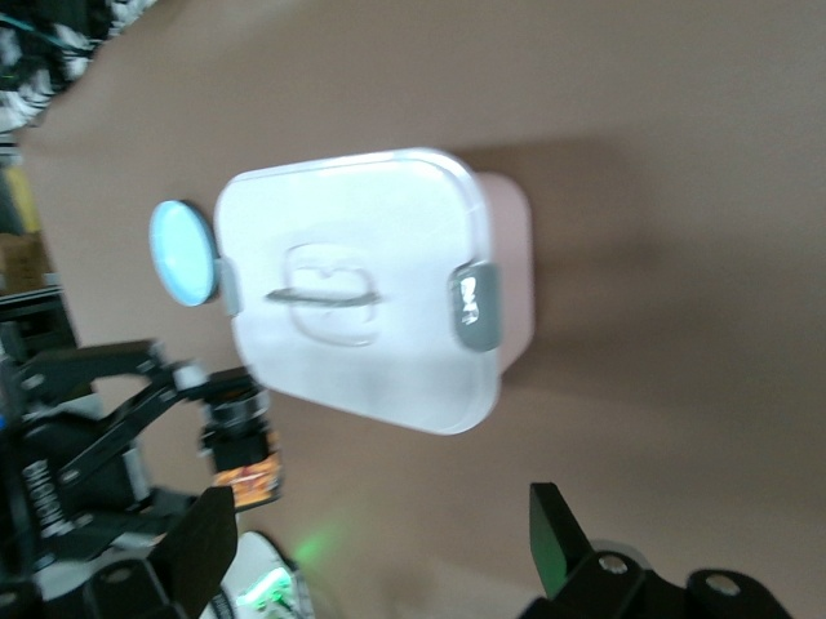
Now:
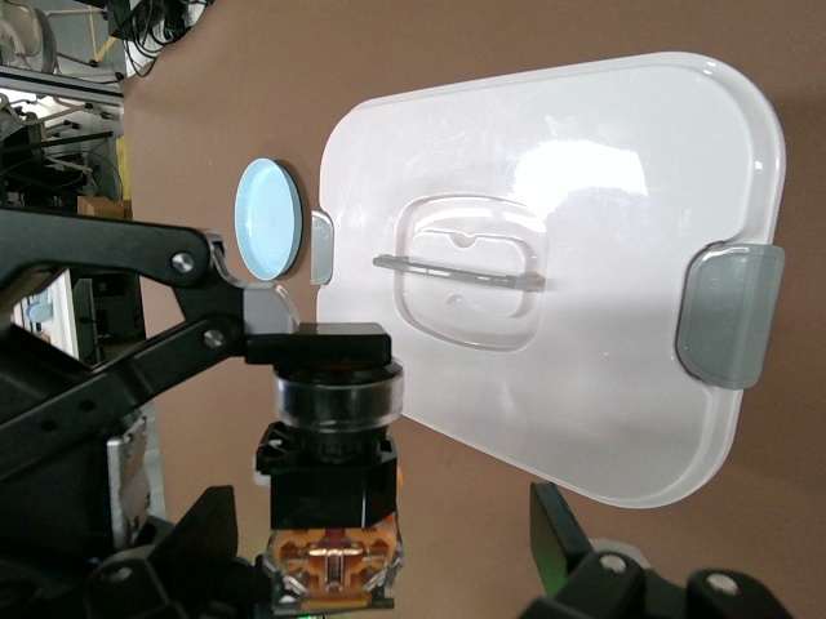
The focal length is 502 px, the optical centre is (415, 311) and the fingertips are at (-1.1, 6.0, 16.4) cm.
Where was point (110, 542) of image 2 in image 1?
[134, 498]
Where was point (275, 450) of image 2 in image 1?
[211, 436]
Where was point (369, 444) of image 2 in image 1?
[253, 425]
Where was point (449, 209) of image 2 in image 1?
[313, 252]
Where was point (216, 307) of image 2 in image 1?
[163, 381]
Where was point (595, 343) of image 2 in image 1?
[412, 335]
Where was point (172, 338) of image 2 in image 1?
[147, 400]
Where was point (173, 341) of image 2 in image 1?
[148, 402]
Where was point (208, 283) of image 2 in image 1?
[155, 372]
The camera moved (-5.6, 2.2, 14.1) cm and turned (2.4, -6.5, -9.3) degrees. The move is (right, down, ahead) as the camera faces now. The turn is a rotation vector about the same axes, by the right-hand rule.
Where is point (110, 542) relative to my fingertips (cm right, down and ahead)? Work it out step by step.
Same point in image 1: (134, 498)
Lens distortion: small
Without the rotation = (134, 498) rotated by (-2.4, 6.5, 9.3) degrees = (175, 469)
Parallax in y = 469 − 542 = -73 px
Pixels from centre = 469 − 311 = 158 px
Depth = (focal length × move down − pixels from centre × move ahead) / parallax = (502 × 2.2 − 158 × 14.1) / (-73) = (1104.4 − 2227.8) / (-73) = -1123.4 / (-73) = 15.4 cm
Right of the camera ≈ -9.5 cm
Down from the camera ≈ 7.2 cm
From the fingertips = (right, down, depth) − fingertips = (-9.5, 7.2, 15.4) − (-1.1, 6.0, 16.4) = (-8.4, 1.2, -1.0) cm
Between the fingers? no
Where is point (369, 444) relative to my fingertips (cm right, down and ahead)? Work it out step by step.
Same point in image 1: (253, 425)
Lens distortion: small
Without the rotation = (253, 425) rotated by (-2.4, 6.5, 9.3) degrees = (295, 421)
Parallax in x = 295 − 369 = -74 px
Pixels from centre = 295 − 415 = -120 px
Depth = (focal length × move right − pixels from centre × move ahead) / parallax = (502 × (-5.6) − (-120) × 14.1) / (-74) = (-2811.2 − (-1692)) / (-74) = -1119.2 / (-74) = 15.1 cm
Right of the camera = (x − centre x) × depth / focal length = (369 − 415) × 15.1 / 502 = -1.4 cm
Down from the camera = (y − centre y) × depth / focal length = (444 − 311) × 15.1 / 502 = 4.0 cm
From the fingertips = (right, down, depth) − fingertips = (-1.4, 4.0, 15.1) − (-1.1, 6.0, 16.4) = (-0.3, -2.0, -1.3) cm
Between the fingers? no
